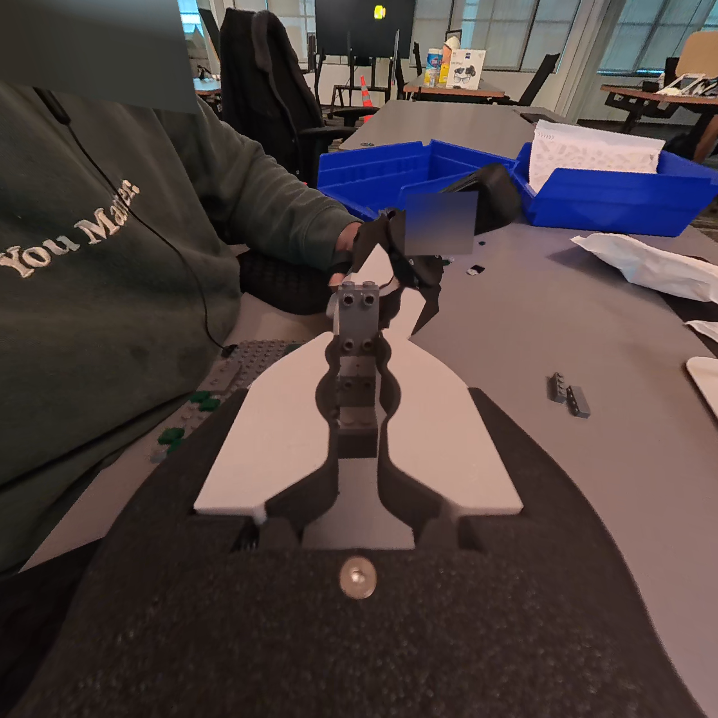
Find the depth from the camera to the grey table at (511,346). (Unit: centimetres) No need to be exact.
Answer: about 35 centimetres
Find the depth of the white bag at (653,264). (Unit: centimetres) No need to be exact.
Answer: about 42 centimetres
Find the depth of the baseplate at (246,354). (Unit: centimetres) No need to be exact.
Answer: about 33 centimetres
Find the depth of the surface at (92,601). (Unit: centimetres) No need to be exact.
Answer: about 5 centimetres
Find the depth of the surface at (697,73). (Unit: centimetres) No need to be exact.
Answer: about 219 centimetres
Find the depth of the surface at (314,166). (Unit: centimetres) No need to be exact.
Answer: about 121 centimetres
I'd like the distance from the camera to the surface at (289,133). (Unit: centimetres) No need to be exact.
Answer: about 120 centimetres
